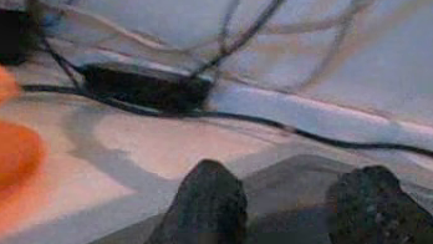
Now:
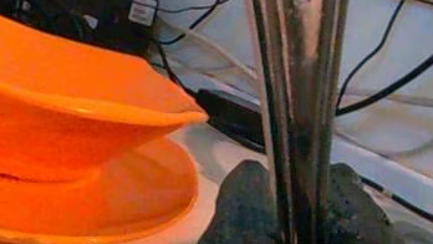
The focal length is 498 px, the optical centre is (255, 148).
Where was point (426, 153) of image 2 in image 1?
[319, 80]
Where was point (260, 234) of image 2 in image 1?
on the gripper
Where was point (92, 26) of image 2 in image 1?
out of view
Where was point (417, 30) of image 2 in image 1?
out of view
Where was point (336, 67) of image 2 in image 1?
moved
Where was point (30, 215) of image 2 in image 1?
out of view
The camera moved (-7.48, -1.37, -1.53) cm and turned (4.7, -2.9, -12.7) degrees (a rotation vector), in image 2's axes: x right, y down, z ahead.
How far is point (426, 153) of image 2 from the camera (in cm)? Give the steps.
In image 1: (319, 80)
Lens distortion: small
Corrected for the turn = (319, 80) rotated by (-4.7, 2.9, 12.7) degrees = (353, 139)
Shift in x = 353 - 426 = -73 px
Pixels from centre = 353 - 255 = 98 px
Depth = (focal length * move right - pixels from centre * move ahead) / shift = (498 * (-7.48) - 98 * (-1.53)) / (-73) = (-3725.04 - (-149.94)) / (-73) = -3575.1 / (-73) = 49.0 cm
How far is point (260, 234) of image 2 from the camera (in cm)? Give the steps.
In image 1: it moves with the camera, so can't triangulate
Depth: about 7.1 cm
